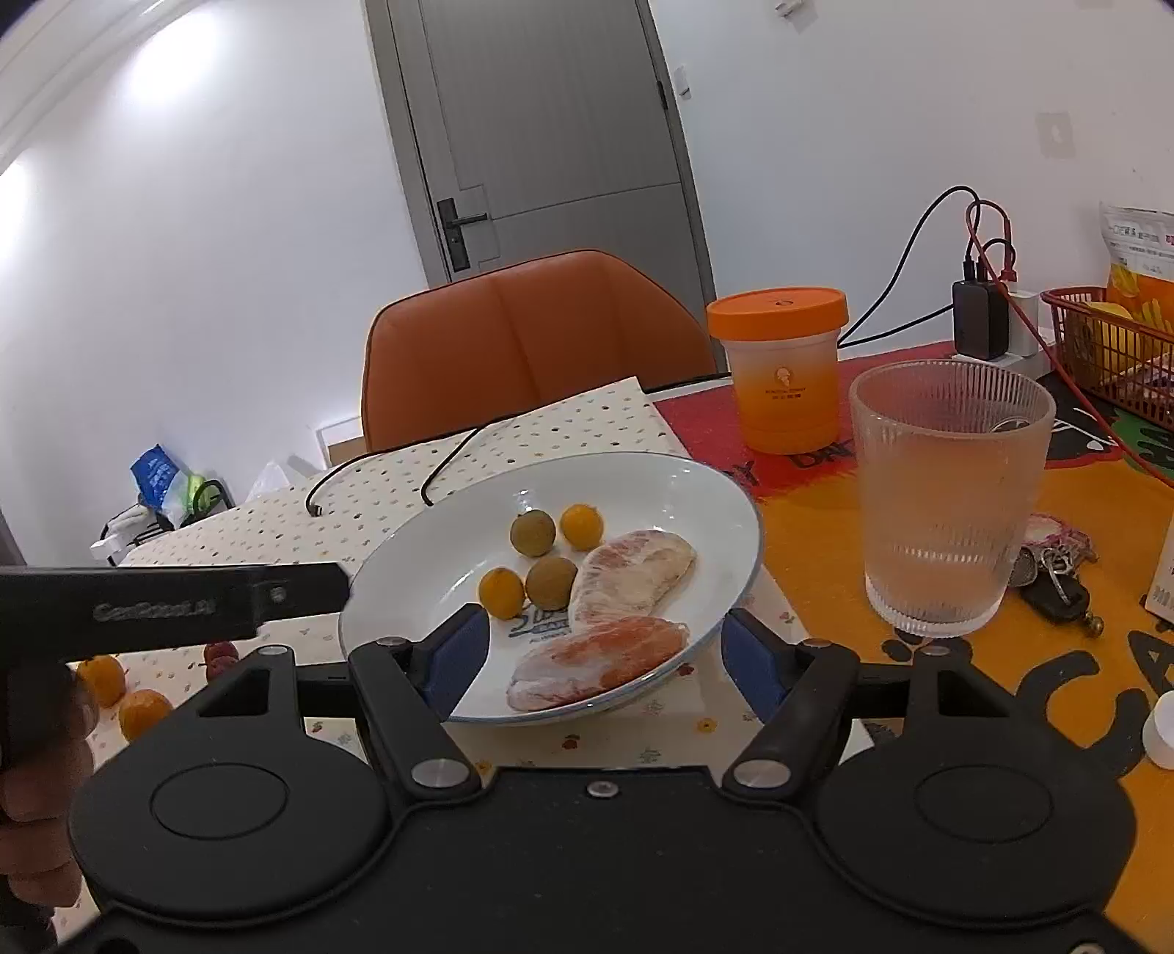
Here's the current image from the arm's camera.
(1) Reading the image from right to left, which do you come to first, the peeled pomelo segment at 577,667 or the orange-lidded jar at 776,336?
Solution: the orange-lidded jar
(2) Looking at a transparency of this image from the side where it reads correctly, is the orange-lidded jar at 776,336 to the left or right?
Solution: right
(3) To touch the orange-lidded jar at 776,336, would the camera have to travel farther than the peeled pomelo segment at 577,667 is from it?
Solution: yes
